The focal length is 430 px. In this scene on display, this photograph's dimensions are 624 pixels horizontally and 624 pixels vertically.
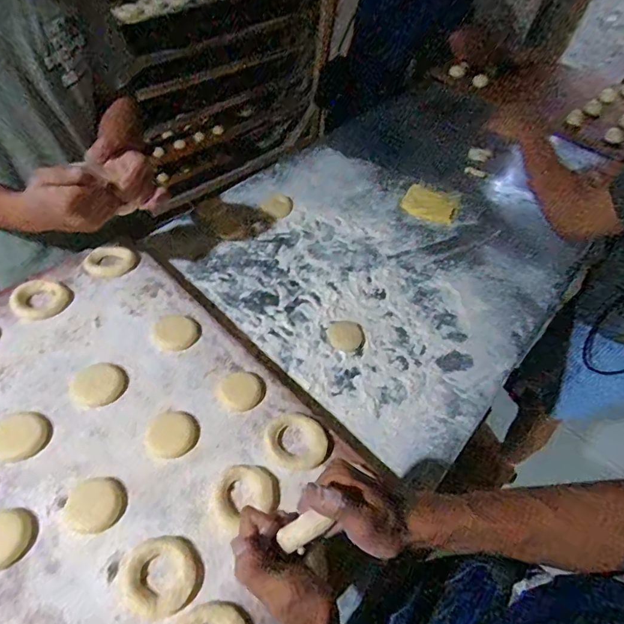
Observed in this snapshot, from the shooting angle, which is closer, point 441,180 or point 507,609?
point 507,609

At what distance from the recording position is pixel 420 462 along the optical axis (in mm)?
577

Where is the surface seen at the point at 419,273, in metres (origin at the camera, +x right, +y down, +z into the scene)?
(0.195, -0.071, 0.797)

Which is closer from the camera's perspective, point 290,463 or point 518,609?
point 518,609

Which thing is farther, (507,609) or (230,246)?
(230,246)

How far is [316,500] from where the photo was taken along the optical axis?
339 millimetres

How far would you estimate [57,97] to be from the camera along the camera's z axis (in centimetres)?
68.2

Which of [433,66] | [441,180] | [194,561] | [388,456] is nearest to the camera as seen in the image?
[194,561]

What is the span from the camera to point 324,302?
2.403ft

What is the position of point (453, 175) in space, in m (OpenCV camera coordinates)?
(0.325, -0.314, 1.009)

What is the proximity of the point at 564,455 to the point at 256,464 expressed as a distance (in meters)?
1.036

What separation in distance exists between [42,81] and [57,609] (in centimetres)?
72.4

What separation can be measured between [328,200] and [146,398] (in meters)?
0.560

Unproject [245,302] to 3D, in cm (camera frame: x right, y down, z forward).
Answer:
(-11.2, -1.7, 72.1)

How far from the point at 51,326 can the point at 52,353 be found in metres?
0.051

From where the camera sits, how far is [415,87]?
2.971ft

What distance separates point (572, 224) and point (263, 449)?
2.152 ft

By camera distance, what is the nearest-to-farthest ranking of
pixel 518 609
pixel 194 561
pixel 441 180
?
pixel 518 609
pixel 194 561
pixel 441 180

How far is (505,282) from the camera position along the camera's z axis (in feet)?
2.649

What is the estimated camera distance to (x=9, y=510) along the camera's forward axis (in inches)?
17.69

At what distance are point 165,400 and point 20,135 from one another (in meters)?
0.496

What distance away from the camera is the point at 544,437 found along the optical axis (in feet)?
3.918

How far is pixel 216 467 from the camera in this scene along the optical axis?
1.662 ft
